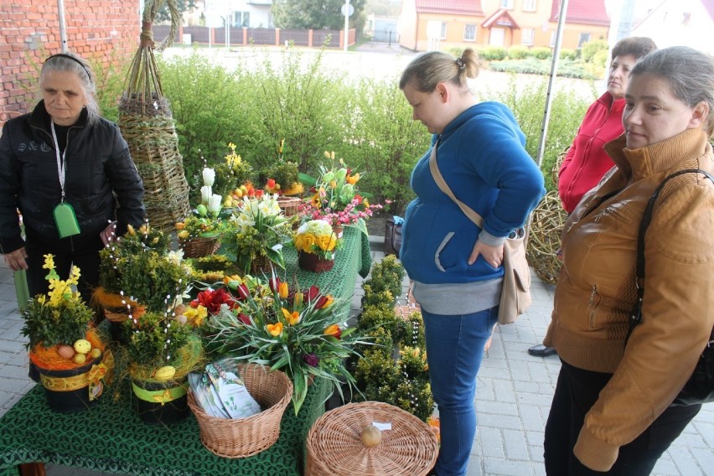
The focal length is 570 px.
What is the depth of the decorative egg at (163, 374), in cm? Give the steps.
Edges: (154, 374), (175, 374)
Real size ≈ 6.0 cm
Size in pixels = 175 − 154 = 21 px
Distance from the camera = focal length × real size ÷ size in pixels = 570 × 6.0 ÷ 21 = 162.9 cm
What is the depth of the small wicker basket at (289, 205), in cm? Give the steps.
Edges: (277, 202), (302, 202)
Real size ≈ 15.4 cm
Size in pixels = 302 − 277 = 25 px
Distance from the camera = focal length × real size ÷ size in pixels = 570 × 15.4 ÷ 25 = 351.1 cm
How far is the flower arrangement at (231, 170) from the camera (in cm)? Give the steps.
Edges: (214, 191), (249, 164)
Real size ≈ 28.1 cm
Size in pixels = √((249 − 214)² + (191 − 164)²) = 44 px
Distance from the camera = focal length × real size ÷ size in pixels = 570 × 28.1 ÷ 44 = 364.0 cm
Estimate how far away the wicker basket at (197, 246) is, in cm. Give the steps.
Edges: (182, 250), (219, 244)
Real size ≈ 18.8 cm
Size in pixels = √((219 − 182)² + (250 − 244)²) = 37 px
Distance from the camera = focal length × real size ÷ size in pixels = 570 × 18.8 ÷ 37 = 289.6 cm
